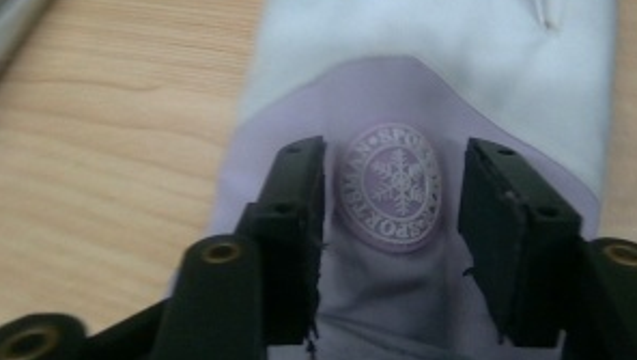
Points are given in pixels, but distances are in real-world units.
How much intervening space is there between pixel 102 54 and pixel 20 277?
8.5 centimetres

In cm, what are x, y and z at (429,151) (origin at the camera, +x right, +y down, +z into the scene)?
(2.3, -0.6, 9.6)

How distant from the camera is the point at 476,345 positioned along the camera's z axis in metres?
0.089

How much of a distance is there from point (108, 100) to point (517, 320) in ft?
0.526

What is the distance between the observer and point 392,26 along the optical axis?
0.366ft

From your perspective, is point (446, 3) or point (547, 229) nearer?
point (547, 229)

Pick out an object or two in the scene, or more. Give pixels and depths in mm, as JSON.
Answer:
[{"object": "round snowflake badge", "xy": [392, 188], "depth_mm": 96}]

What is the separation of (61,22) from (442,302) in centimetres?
18.7

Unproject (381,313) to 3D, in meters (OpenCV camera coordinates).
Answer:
(0.013, 0.026, 0.094)

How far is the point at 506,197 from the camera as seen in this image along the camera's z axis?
7.3cm

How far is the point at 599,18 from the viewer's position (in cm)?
10.8

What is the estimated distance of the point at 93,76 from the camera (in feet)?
0.598

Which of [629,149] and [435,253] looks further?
[629,149]

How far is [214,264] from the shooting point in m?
0.067

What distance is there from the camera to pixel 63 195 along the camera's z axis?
166mm

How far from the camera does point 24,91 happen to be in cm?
18.5

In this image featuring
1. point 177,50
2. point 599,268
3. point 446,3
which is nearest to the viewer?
point 599,268

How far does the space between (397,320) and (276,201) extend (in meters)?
0.037
